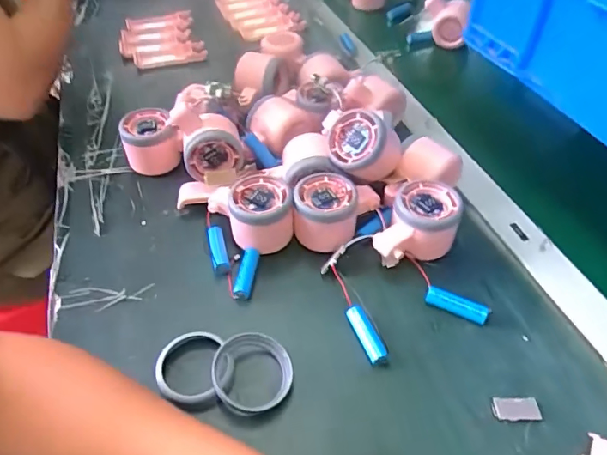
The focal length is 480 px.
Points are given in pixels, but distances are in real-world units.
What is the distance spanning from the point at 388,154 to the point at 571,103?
0.555 feet

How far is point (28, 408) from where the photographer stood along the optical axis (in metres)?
0.263

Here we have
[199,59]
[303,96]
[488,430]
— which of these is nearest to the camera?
[488,430]

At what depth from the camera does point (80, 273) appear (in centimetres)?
42.8

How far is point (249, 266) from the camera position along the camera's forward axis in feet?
1.403

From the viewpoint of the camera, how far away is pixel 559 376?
0.360 metres

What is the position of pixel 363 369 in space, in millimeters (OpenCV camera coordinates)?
(46, 109, 369)

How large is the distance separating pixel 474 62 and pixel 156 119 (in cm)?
49.6

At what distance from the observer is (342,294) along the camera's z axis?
40.7cm

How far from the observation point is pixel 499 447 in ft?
1.081

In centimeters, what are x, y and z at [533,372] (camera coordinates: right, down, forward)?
(17.3, 10.9, 36.2)

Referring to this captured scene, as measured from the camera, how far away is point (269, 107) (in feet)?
1.722

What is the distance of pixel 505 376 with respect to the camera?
1.181 feet

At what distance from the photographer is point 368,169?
1.475 ft

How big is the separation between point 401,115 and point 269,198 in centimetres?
23.2

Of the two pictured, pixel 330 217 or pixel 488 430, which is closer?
pixel 488 430

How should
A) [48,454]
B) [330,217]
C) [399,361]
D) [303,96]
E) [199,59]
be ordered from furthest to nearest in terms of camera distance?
1. [199,59]
2. [303,96]
3. [330,217]
4. [399,361]
5. [48,454]

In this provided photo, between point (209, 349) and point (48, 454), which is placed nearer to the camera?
point (48, 454)

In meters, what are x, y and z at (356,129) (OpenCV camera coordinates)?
(0.049, -0.090, 0.438)

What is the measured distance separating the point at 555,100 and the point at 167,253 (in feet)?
1.268

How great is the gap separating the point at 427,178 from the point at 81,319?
33.1 centimetres

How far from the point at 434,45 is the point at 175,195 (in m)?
0.484

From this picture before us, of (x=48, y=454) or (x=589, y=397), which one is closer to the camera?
(x=48, y=454)
